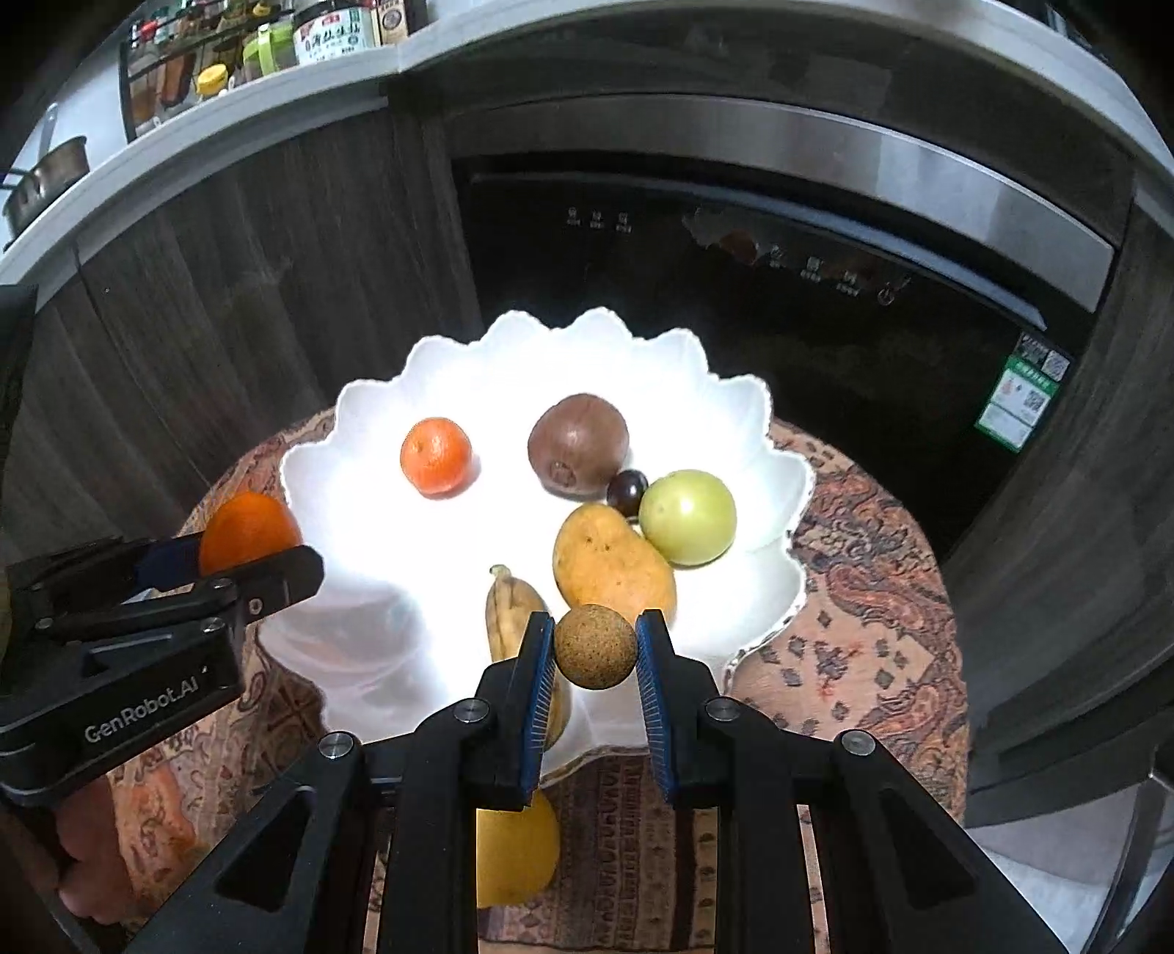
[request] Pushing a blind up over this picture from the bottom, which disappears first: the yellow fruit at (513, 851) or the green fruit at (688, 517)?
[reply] The yellow fruit
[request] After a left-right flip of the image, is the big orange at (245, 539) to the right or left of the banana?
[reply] Right
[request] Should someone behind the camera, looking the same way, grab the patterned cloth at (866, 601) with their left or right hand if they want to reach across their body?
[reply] Left
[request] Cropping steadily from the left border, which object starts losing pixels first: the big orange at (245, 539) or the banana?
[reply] The big orange
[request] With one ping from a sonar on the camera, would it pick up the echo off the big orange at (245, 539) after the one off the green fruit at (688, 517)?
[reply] No
